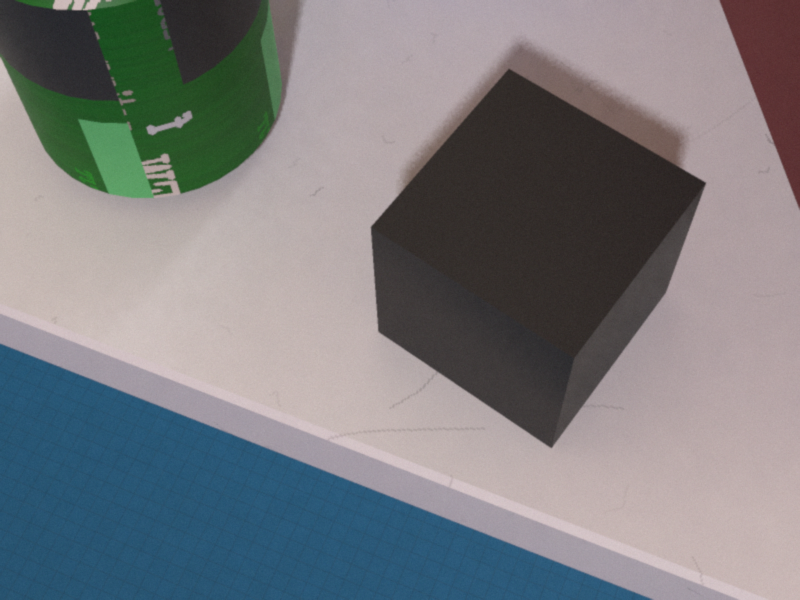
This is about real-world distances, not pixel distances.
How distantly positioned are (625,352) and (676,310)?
0.062 ft

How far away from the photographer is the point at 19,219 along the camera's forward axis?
0.355m

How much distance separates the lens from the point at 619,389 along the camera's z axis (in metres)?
0.329

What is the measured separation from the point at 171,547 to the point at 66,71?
1.039m

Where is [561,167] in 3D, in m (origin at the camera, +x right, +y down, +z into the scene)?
(0.037, -0.031, 0.295)

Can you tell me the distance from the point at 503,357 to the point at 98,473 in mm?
1090

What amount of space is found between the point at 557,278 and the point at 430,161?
0.041 meters

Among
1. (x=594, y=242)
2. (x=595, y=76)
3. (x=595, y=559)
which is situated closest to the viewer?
(x=594, y=242)

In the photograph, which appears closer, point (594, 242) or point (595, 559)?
point (594, 242)

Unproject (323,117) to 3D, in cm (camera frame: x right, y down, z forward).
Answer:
(-2.2, -5.3, 36.9)

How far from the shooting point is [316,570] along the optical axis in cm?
127.1

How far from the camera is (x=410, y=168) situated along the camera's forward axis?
36.0 centimetres

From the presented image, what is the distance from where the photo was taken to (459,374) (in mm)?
323

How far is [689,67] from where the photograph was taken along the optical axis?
37.5 centimetres

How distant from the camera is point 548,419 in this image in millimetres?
308

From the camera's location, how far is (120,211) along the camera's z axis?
1.166 ft

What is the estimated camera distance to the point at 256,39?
327 millimetres

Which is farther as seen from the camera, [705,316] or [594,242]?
[705,316]

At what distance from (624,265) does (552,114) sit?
43 mm

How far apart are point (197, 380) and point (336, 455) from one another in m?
0.041

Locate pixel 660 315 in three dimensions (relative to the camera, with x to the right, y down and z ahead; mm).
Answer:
(69, 4, 338)

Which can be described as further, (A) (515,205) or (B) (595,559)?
(B) (595,559)

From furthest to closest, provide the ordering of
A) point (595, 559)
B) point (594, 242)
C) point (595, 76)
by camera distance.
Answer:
point (595, 76)
point (595, 559)
point (594, 242)
